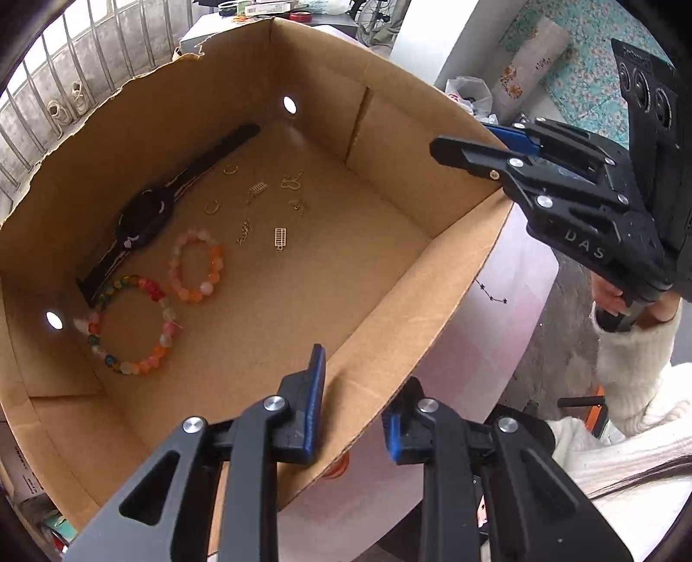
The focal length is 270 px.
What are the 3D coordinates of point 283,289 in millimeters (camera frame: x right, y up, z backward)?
(-50, 1, -208)

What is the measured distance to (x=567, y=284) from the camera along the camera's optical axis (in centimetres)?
123.7

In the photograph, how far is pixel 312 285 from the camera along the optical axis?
8.38 inches

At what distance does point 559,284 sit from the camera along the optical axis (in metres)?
1.215

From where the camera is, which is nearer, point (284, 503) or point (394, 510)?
point (284, 503)

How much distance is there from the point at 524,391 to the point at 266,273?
1.332 metres

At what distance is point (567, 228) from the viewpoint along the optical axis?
93 millimetres

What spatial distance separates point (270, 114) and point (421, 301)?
9.90 inches

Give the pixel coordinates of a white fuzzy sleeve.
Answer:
(631, 367)

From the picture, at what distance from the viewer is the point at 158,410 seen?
0.514 feet

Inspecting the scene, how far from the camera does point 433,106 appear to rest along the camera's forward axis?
0.146 meters

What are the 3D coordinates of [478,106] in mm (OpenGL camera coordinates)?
(683, 954, -995)

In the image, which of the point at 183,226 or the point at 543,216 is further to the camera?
the point at 183,226

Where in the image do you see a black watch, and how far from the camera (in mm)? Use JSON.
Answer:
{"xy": [145, 216], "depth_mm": 182}

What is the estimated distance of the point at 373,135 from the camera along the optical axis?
0.202 m

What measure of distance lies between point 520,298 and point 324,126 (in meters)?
0.282

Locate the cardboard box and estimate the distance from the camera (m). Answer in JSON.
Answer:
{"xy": [389, 268], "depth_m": 0.229}

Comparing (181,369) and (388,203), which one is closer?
(181,369)

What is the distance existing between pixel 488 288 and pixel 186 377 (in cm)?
29.2

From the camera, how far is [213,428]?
0.072m
